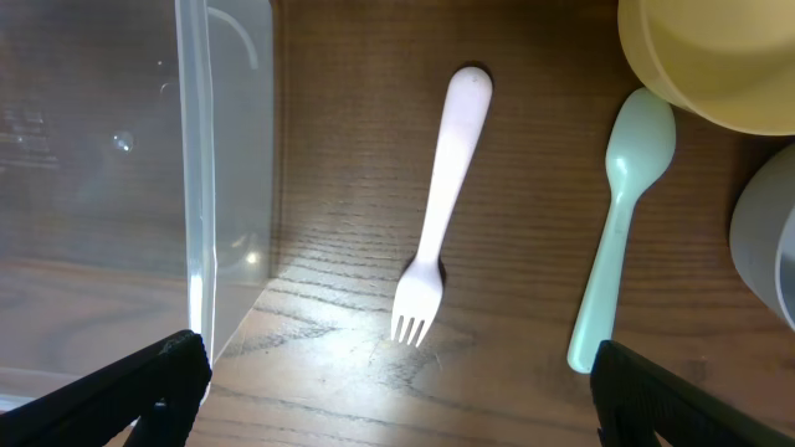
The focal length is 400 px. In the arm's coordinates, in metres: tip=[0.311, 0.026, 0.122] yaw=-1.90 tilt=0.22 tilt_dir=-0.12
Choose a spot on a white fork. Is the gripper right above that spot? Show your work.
White fork: at (434, 212)
Where the gripper would land: (405, 232)
Gap right in the picture ≈ 0.015 m
Gap up in the picture ≈ 0.012 m
Picture right, in the arm's axes = (cos(yaw), sin(yaw)) = (cos(-1.90), sin(-1.90)) = (-0.323, -0.946)
Picture up, in the arm's axes = (-sin(yaw), cos(yaw)) = (0.946, -0.323)
Move = gap right * picture right + gap up * picture up = 0.015 * (-0.323, -0.946) + 0.012 * (0.946, -0.323) = (0.007, -0.018) m
Target = tip + move = (0.311, 0.026) + (0.007, -0.018) = (0.318, 0.008) m
Distance to move = sqrt(0.007^2 + (-0.018)^2) = 0.019 m
Lined up (within 0.02 m)? 0.019 < 0.02, so yes
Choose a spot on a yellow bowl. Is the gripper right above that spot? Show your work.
Yellow bowl: at (719, 62)
Where the gripper would land: (405, 232)
Gap right in the picture ≈ 0.151 m
Gap up in the picture ≈ 0.089 m
Picture right, in the arm's axes = (cos(yaw), sin(yaw)) = (cos(-1.90), sin(-1.90)) = (-0.323, -0.946)
Picture up, in the arm's axes = (-sin(yaw), cos(yaw)) = (0.946, -0.323)
Move = gap right * picture right + gap up * picture up = 0.151 * (-0.323, -0.946) + 0.089 * (0.946, -0.323) = (0.035, -0.172) m
Target = tip + move = (0.311, 0.026) + (0.035, -0.172) = (0.346, -0.146) m
Distance to move = sqrt(0.035^2 + (-0.172)^2) = 0.176 m
Lined up (within 0.02 m)? 0.176 >= 0.02, so no
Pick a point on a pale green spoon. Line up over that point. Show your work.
Pale green spoon: at (621, 224)
Where the gripper would land: (405, 232)
Gap right in the picture ≈ 0.115 m
Gap up in the picture ≈ 0.007 m
Picture right, in the arm's axes = (cos(yaw), sin(yaw)) = (cos(-1.90), sin(-1.90)) = (-0.323, -0.946)
Picture up, in the arm's axes = (-sin(yaw), cos(yaw)) = (0.946, -0.323)
Move = gap right * picture right + gap up * picture up = 0.115 * (-0.323, -0.946) + 0.007 * (0.946, -0.323) = (-0.031, -0.111) m
Target = tip + move = (0.311, 0.026) + (-0.031, -0.111) = (0.280, -0.085) m
Distance to move = sqrt((-0.031)^2 + (-0.111)^2) = 0.115 m
Already lined up (within 0.02 m)? 0.115 >= 0.02, so no
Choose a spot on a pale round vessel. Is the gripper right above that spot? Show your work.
Pale round vessel: at (768, 248)
Where the gripper would land: (405, 232)
Gap right in the picture ≈ 0.160 m
Gap up in the picture ≈ 0.005 m (measured parallel to the ground, though from here the point appears below the landing spot)
Picture right, in the arm's axes = (cos(yaw), sin(yaw)) = (cos(-1.90), sin(-1.90)) = (-0.323, -0.946)
Picture up, in the arm's axes = (-sin(yaw), cos(yaw)) = (0.946, -0.323)
Move = gap right * picture right + gap up * picture up = 0.160 * (-0.323, -0.946) + 0.005 * (0.946, -0.323) = (-0.047, -0.153) m
Target = tip + move = (0.311, 0.026) + (-0.047, -0.153) = (0.264, -0.127) m
Distance to move = sqrt((-0.047)^2 + (-0.153)^2) = 0.160 m
Lined up (within 0.02 m)? 0.160 >= 0.02, so no
